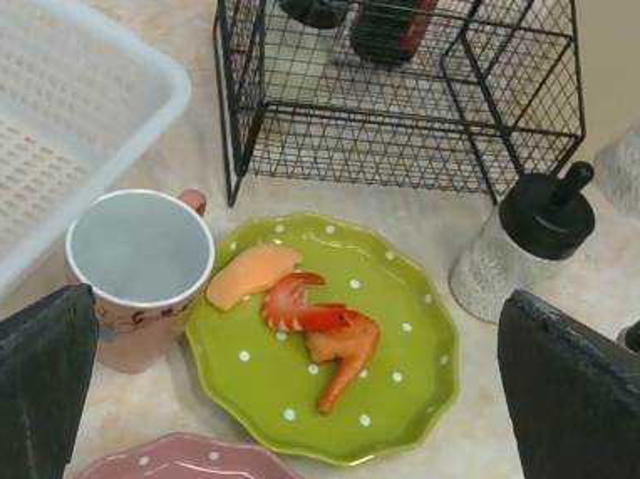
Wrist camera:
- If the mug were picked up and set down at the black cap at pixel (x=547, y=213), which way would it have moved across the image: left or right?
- right
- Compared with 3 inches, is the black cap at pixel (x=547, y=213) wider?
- no
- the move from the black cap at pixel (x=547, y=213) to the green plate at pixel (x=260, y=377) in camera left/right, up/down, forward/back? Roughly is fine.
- left by 8 inches, down by 4 inches and back by 1 inch
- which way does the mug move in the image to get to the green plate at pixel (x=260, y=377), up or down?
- down
